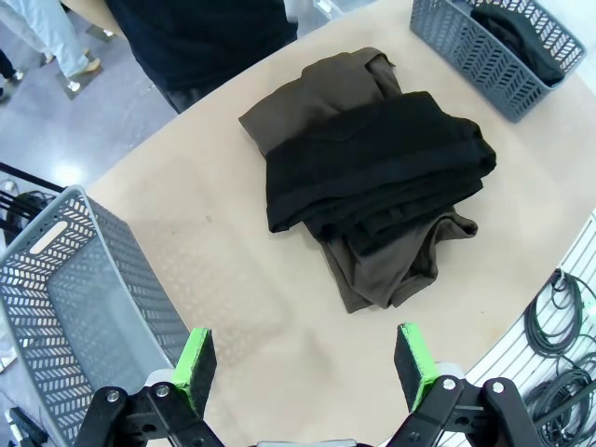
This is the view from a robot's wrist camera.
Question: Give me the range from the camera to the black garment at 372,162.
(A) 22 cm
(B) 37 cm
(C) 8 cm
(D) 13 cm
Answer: B

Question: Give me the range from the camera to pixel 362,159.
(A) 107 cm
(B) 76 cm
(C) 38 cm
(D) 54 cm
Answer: C

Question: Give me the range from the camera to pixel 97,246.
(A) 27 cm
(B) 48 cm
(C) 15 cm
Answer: B

